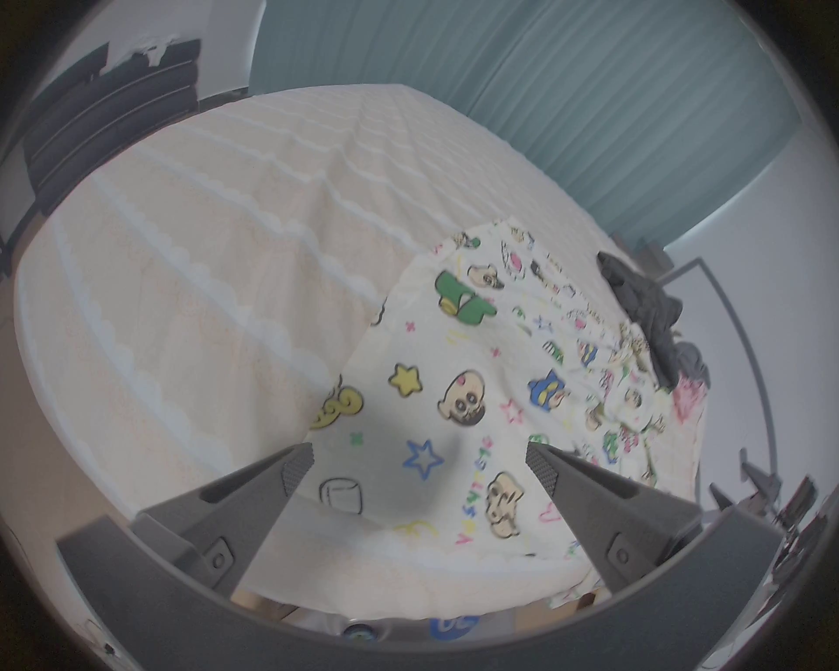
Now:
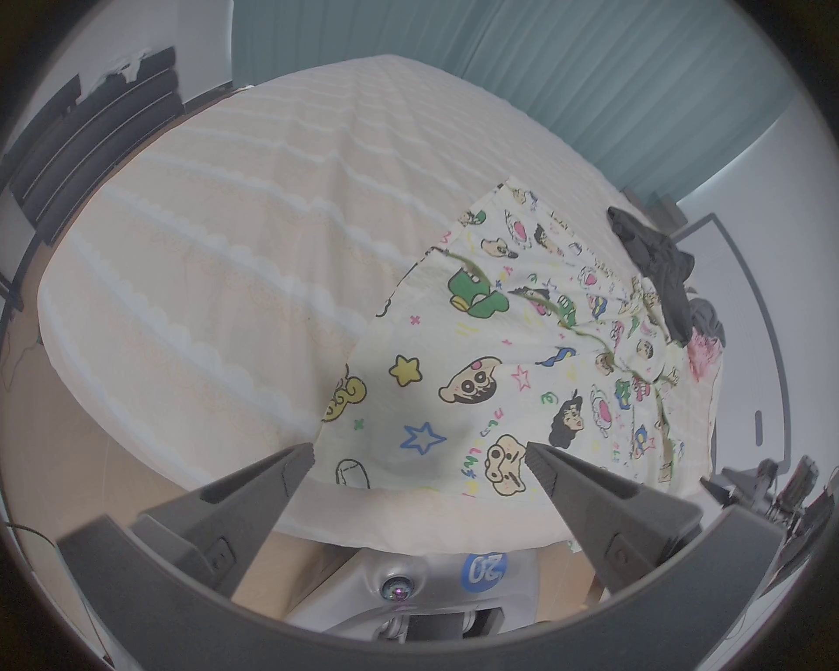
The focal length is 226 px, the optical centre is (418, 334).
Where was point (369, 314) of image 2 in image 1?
[331, 361]
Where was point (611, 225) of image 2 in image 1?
[600, 269]
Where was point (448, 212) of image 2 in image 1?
[436, 249]
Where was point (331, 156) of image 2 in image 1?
[318, 177]
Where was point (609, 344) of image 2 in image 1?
[599, 393]
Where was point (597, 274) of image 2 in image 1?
[587, 319]
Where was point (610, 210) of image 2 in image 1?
[600, 255]
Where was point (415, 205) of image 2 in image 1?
[400, 238]
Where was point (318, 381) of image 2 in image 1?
[263, 436]
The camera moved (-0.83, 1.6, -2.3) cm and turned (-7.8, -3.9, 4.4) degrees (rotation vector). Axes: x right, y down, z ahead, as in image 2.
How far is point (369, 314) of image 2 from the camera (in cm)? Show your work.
Match in image 1: (331, 361)
Lens distortion: small
With the camera's turn undone = (331, 361) rotated by (7.8, 3.9, -4.4) degrees = (350, 336)
Parallax in y = 336 - 314 = 22 px
Pixels from centre = 336 - 334 = 2 px
Depth = (focal length · move down - pixels from centre · move ahead) / parallax = (226 · 1.6 - 2 · (-2.3)) / 22 = (361.6 - (-4.6)) / 22 = 366.2 / 22 = 16.6 cm
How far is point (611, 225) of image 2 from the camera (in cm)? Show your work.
Match in image 1: (600, 269)
Lens distortion: too large to triangulate
Depth by eye ≈ 48.5 cm
